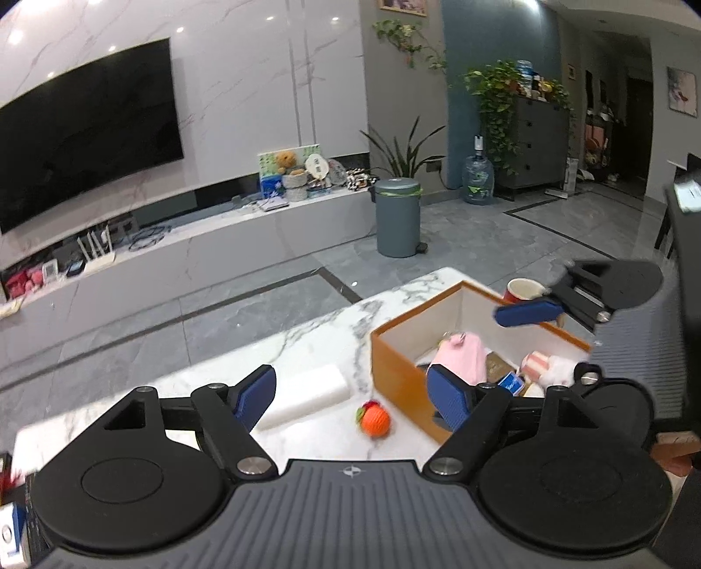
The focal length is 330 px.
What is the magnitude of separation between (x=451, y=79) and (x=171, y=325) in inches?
101.66

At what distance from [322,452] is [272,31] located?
6.601 feet

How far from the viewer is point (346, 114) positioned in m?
1.891

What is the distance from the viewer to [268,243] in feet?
5.783

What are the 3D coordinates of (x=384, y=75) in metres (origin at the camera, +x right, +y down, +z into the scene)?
(0.230, -1.462, 1.873)

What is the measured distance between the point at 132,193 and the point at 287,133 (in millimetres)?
972

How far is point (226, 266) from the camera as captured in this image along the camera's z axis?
1687 mm

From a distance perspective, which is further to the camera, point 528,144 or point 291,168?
point 528,144

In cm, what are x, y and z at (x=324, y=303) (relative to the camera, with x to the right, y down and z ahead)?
(-11.9, 6.4, 147.2)

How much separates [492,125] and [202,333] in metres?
2.658

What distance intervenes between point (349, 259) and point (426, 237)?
0.551 m

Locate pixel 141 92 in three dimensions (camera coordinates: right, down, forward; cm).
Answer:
(-104.1, -98.5, 115.0)

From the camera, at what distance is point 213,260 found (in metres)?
1.636

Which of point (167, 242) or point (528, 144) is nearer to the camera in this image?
point (167, 242)

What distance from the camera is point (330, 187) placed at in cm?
194.3

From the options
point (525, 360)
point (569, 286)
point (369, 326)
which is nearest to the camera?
point (569, 286)

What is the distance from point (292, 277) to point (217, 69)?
1.256m

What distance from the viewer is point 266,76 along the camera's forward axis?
1.533 m

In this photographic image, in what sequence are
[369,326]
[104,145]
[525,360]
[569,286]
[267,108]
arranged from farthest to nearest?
[267,108], [104,145], [369,326], [525,360], [569,286]

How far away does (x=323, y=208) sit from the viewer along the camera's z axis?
1843 millimetres

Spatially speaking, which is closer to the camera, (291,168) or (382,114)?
(291,168)

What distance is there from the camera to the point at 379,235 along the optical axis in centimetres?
181.8

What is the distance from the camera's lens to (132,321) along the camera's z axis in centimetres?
144.2
